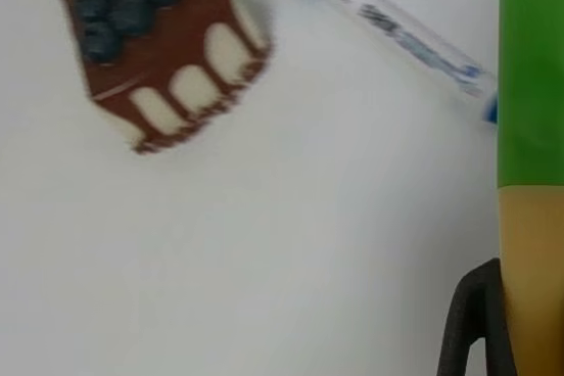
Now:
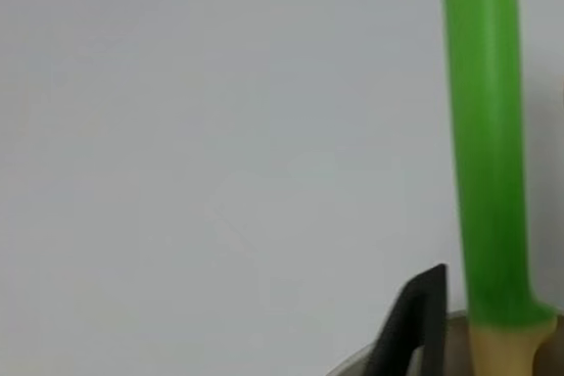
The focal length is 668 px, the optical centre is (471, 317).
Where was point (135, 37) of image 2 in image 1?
out of view
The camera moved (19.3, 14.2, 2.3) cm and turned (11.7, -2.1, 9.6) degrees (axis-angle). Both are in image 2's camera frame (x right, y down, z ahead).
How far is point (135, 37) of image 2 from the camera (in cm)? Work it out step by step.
Match in image 1: out of view, so can't triangulate
Depth ≈ 28.1 cm
